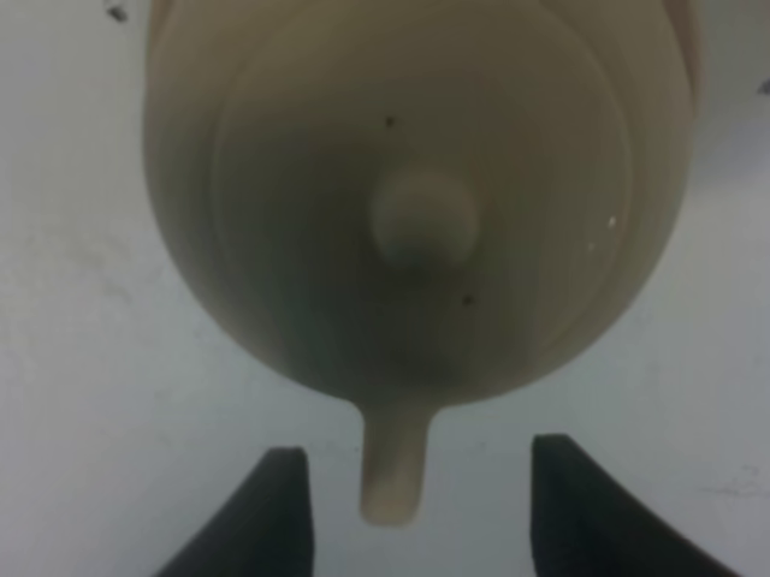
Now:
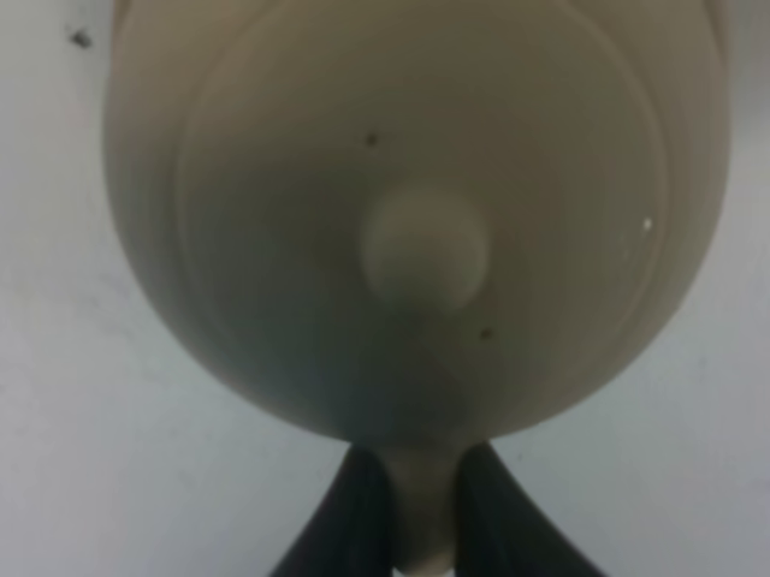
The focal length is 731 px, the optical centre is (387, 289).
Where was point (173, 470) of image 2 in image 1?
[153, 422]
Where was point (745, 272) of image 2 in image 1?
[703, 282]
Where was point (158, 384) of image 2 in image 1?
[149, 337]
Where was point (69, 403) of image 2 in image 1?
[60, 348]
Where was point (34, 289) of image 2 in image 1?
[40, 234]
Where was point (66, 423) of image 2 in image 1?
[55, 368]
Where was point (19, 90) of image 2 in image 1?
[52, 43]
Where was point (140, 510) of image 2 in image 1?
[116, 459]
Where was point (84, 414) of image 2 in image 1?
[74, 360]
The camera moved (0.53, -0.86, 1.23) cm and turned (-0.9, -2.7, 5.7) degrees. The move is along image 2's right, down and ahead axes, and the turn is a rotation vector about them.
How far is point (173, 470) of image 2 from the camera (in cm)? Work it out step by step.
In image 1: (153, 422)
Lens distortion: small
Corrected for the turn = (153, 422) rotated by (0.9, 2.7, -5.7) degrees = (204, 429)
Disparity in y = 429 - 470 = -41 px
Pixels from centre = 429 - 289 = 140 px
Depth = (focal length · move down - pixels from centre · move ahead) / disparity = (731 · (-0.86) - 140 · 1.23) / (-41) = (-628.66 - 172.2) / (-41) = -800.86 / (-41) = 19.5 cm
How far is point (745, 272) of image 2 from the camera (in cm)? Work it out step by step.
In image 1: (703, 282)
Lens distortion: small
Corrected for the turn = (703, 282) rotated by (0.9, 2.7, -5.7) degrees = (742, 236)
Disparity in y = 236 - 272 = -36 px
Pixels from centre = 236 - 289 = -53 px
Depth = (focal length · move down - pixels from centre · move ahead) / disparity = (731 · (-0.86) - (-53) · 1.23) / (-36) = (-628.66 - (-65.19)) / (-36) = -563.47 / (-36) = 15.7 cm
